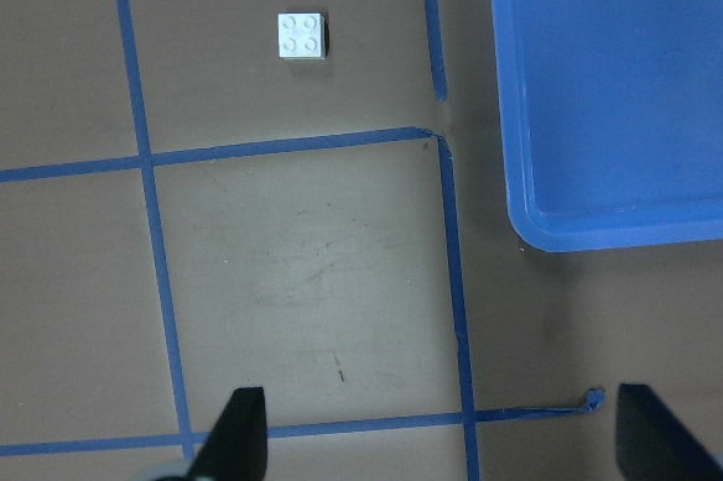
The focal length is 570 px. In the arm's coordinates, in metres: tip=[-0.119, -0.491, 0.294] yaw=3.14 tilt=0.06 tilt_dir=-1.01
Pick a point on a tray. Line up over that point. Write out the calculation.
Tray: at (641, 1)
Going straight down, the gripper lands at: (429, 232)
Gap right in the image ≈ 0.164 m
Gap up in the image ≈ 0.175 m
Image right, in the arm's axes = (cos(yaw), sin(yaw)) = (cos(3.14), sin(3.14)) = (-1.000, 0.002)
Image up, in the arm's axes = (-sin(yaw), cos(yaw)) = (-0.002, -1.000)
Move = gap right * image right + gap up * image up = 0.164 * (-1.000, 0.002) + 0.175 * (-0.002, -1.000) = (-0.164, -0.175) m
Goal = tip + move = (-0.119, -0.491) + (-0.164, -0.175) = (-0.283, -0.666) m
Distance to move = sqrt((-0.164)^2 + (-0.175)^2) = 0.240 m
Already lined up (within 0.02 m)? 0.240 >= 0.02, so no
